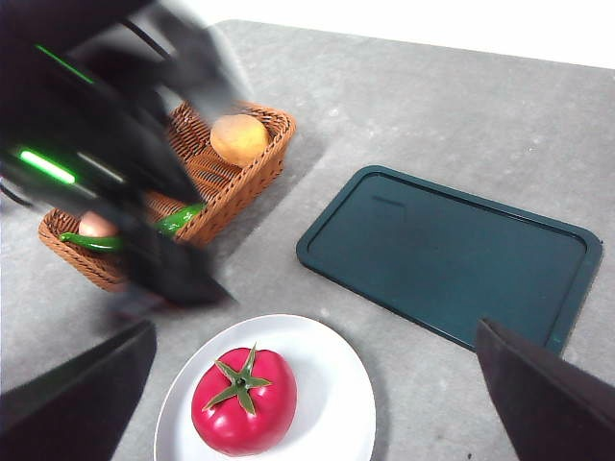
- If they were matching objects, which would take up more pixels in this wrist-camera shot, the green pepper at (169, 225) or the tomato at (244, 400)?
- the tomato
- If an object at the centre and the dark tray at (449, 258) were listed from right to left, would the dark tray at (449, 258) be listed before or after the centre object?
- before
- If a spotlight crossed the photo starting at the right edge, would it light the green pepper at (169, 225) before or after lighting the centre?
- after
- If the green pepper at (169, 225) were pushed to the right in the image, would it end up nearer the photo's centre?
- yes
